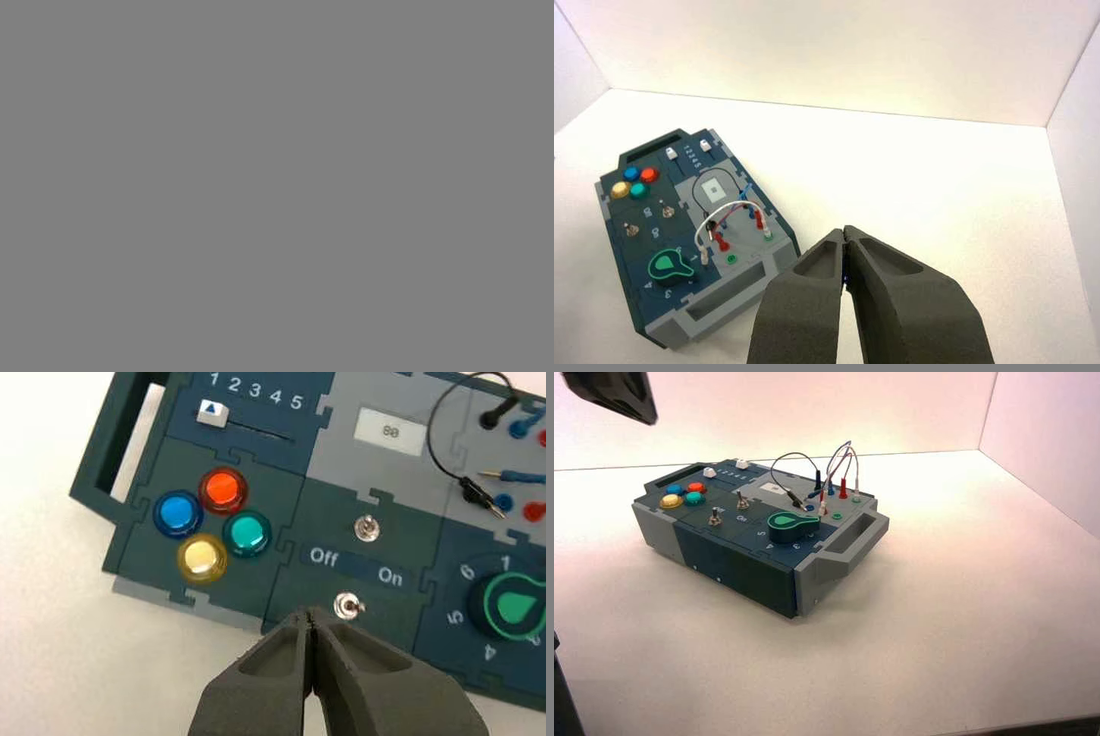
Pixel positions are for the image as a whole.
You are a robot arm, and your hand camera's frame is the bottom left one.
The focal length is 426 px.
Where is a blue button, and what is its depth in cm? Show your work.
Pixel: (178, 512)
Opposite edges: (155, 525), (199, 503)
Span in pixels = sqrt((199 - 155)^2 + (525 - 503)^2) = 49 px
Real span: about 3.1 cm
Distance from the camera = focal length * real span / span in pixels = 426 * 3.1 / 49 = 27.0 cm
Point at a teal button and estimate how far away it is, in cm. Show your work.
Pixel: (247, 534)
Opposite edges: (222, 534), (270, 534)
Span in pixels = 270 - 222 = 48 px
Real span: about 3.1 cm
Distance from the camera = focal length * real span / span in pixels = 426 * 3.1 / 48 = 27.5 cm
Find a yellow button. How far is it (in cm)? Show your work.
Pixel: (201, 557)
Opposite edges: (178, 564), (226, 552)
Span in pixels = sqrt((226 - 178)^2 + (564 - 552)^2) = 49 px
Real span: about 3.2 cm
Distance from the camera = focal length * real span / span in pixels = 426 * 3.2 / 49 = 27.8 cm
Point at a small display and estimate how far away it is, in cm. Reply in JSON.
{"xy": [390, 430], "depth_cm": 29.9}
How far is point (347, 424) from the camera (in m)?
0.297
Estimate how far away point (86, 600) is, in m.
0.355
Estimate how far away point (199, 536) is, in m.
0.277
